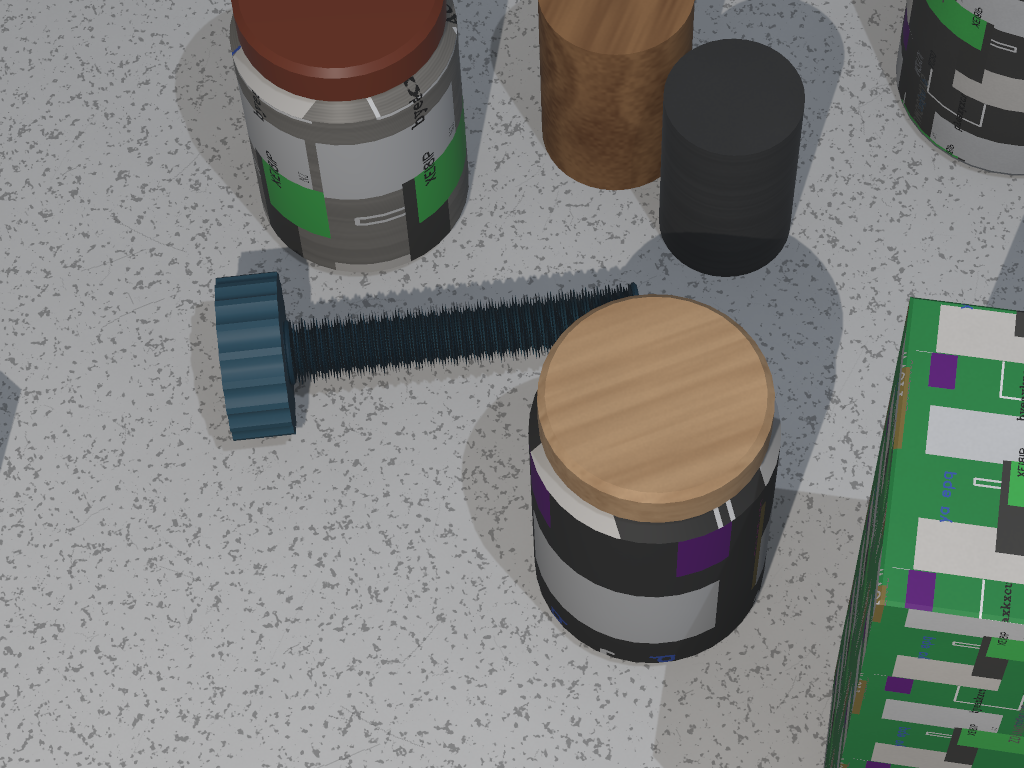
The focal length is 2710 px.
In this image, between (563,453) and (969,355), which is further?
(563,453)

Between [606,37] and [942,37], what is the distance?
101mm

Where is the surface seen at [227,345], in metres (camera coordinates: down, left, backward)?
(-0.011, 0.080, -0.767)

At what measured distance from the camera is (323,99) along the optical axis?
2.452ft

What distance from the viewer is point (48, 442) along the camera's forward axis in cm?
80.5

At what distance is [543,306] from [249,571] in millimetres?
114

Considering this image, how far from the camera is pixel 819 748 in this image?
75.3cm

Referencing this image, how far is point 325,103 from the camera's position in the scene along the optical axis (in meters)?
0.751

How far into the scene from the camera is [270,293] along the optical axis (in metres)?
0.775

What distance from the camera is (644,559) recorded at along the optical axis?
70.0cm

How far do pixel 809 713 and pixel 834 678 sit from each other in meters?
0.012

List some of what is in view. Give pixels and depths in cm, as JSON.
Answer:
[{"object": "cylinder", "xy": [608, 85], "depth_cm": 79.2}, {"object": "bolt", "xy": [288, 353], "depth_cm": 78.1}]

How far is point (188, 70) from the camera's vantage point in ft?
2.848

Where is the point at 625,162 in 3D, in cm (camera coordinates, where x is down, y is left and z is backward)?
(-6.8, -3.5, -82.8)

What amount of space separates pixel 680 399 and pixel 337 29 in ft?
0.481

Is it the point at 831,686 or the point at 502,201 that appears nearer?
the point at 831,686

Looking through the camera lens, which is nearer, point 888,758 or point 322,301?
point 888,758

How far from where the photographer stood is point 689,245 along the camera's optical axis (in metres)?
0.817
